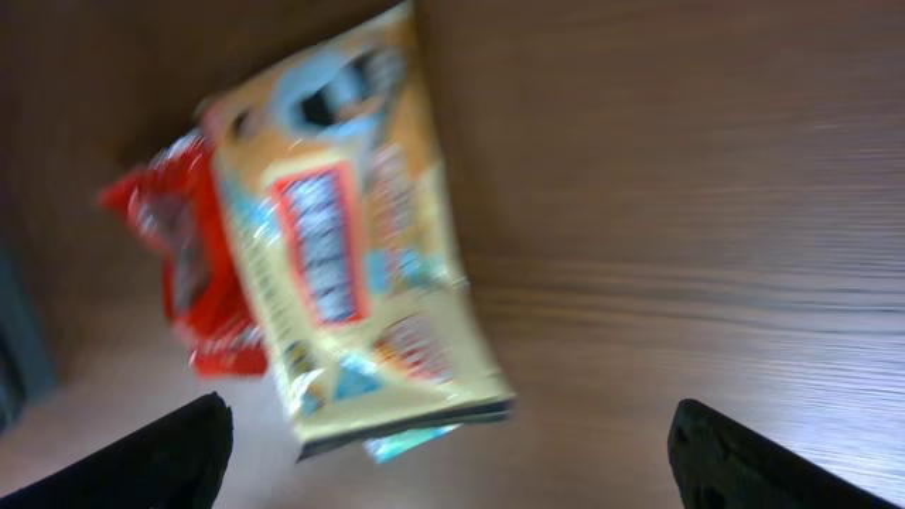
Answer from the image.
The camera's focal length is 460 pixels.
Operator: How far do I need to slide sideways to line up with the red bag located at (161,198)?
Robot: 18 centimetres to the left, approximately.
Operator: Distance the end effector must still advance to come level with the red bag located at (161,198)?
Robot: About 19 centimetres along the axis.
